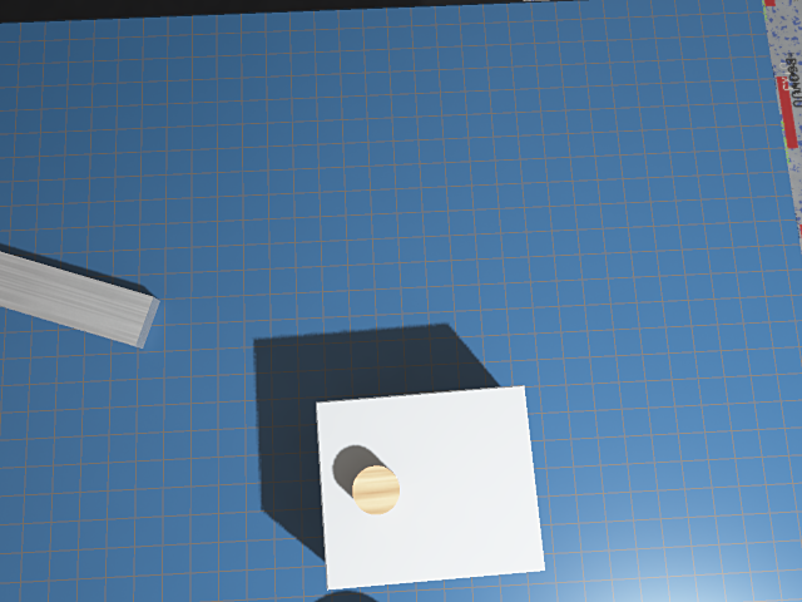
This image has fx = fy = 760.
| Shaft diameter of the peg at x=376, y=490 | 14 mm |
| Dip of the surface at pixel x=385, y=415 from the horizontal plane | 0° |
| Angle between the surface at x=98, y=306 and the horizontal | 0° |
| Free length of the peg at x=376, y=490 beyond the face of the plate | 10 mm |
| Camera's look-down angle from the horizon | 79° |
